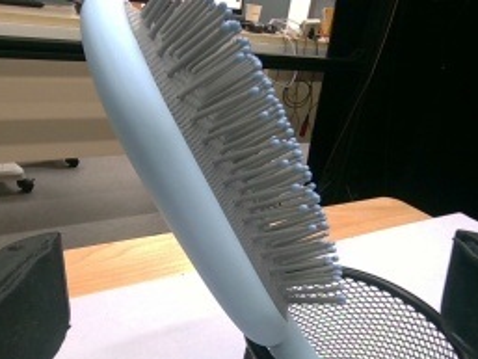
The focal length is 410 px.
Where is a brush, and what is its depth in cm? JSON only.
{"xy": [194, 108], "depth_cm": 9.6}
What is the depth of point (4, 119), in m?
1.167
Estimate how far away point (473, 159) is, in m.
1.197
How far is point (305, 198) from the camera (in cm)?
10.7
